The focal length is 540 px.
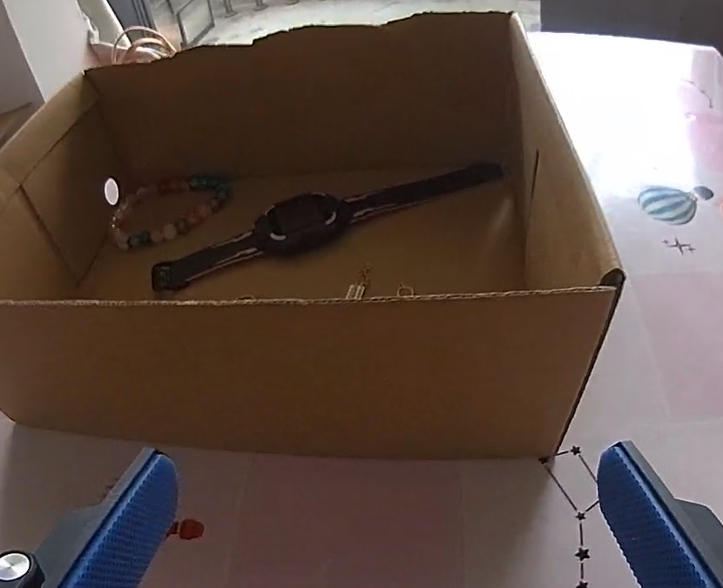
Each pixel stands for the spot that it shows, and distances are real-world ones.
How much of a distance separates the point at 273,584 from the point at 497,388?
11.6 centimetres

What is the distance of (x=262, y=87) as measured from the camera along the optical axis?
32.6 centimetres

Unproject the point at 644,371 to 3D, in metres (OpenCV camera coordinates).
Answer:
(0.131, 0.035, 0.220)

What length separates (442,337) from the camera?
148mm

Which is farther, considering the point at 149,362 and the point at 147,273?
the point at 147,273

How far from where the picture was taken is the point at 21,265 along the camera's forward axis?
0.885 feet

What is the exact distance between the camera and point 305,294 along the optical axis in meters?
0.287

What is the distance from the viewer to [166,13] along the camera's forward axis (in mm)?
1967

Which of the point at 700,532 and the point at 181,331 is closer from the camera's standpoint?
the point at 700,532

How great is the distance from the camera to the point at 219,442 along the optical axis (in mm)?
222

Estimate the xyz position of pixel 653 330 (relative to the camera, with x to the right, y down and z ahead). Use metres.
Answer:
(0.144, 0.017, 0.234)

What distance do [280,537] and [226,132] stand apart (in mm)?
269

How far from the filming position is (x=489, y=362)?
154mm

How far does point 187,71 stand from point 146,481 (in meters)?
0.302

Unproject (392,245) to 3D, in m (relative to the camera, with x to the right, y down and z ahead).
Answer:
(0.018, -0.028, 0.302)

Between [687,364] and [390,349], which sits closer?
[390,349]

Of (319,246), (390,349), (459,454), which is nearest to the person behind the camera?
(390,349)

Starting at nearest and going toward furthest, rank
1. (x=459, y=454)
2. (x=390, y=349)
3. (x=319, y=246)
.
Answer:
(x=390, y=349), (x=459, y=454), (x=319, y=246)

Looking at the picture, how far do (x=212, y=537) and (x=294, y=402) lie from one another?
0.076 meters

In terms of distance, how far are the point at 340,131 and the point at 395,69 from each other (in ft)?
0.189

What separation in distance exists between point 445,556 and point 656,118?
358mm

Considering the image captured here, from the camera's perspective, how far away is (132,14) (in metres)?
1.480

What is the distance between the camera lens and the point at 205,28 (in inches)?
81.88
